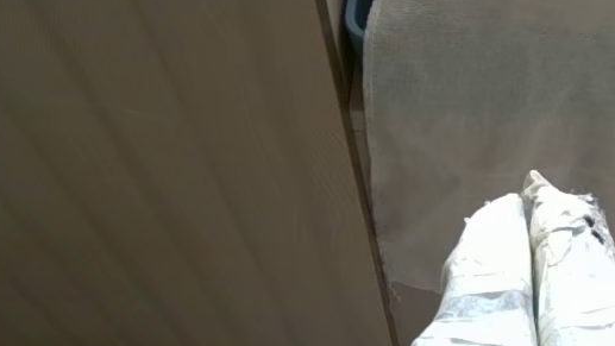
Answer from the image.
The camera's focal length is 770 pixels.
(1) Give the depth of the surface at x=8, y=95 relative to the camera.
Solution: 40 centimetres
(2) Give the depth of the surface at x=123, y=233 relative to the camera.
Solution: 49 centimetres
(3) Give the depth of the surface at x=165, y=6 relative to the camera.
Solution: 34 centimetres
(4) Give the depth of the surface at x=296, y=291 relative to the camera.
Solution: 52 centimetres
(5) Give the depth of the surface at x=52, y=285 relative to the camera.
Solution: 56 centimetres
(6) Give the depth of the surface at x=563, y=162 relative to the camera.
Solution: 39 centimetres
